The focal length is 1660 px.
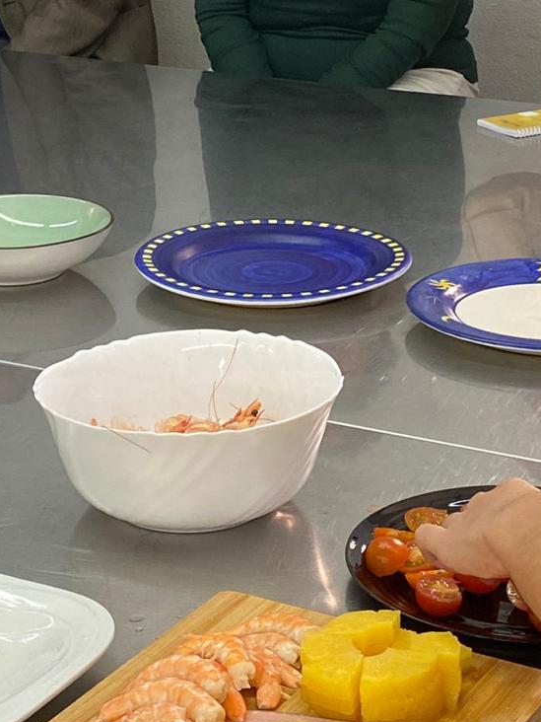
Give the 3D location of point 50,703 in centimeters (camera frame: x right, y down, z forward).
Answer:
(-13, 21, 102)

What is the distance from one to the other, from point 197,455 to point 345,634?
23cm

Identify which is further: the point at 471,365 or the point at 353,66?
the point at 353,66

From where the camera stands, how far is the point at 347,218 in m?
2.02

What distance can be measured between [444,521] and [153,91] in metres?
1.73

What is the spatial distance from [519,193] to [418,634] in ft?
3.84

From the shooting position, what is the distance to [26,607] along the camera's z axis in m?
1.08

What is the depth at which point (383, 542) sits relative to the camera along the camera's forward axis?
3.66ft

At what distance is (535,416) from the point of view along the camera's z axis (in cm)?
143

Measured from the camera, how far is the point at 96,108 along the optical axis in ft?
8.63

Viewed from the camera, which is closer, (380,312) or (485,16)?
(380,312)

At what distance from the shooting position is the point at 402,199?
2.09 metres

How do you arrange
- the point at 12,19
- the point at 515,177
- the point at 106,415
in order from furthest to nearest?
the point at 12,19
the point at 515,177
the point at 106,415

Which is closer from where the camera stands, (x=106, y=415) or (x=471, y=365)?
(x=106, y=415)

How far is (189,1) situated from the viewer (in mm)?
4608

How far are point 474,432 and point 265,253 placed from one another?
503 millimetres

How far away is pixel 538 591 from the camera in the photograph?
952 mm

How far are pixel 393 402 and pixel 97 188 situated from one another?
32.5 inches

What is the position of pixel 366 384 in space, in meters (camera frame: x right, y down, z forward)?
(0.09, 0.02, 1.51)

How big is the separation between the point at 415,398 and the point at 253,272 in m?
0.36

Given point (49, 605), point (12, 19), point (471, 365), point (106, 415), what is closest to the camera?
point (49, 605)

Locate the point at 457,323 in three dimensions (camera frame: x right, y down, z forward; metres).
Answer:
(0.18, -0.04, 1.60)

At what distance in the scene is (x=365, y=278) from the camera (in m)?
1.72
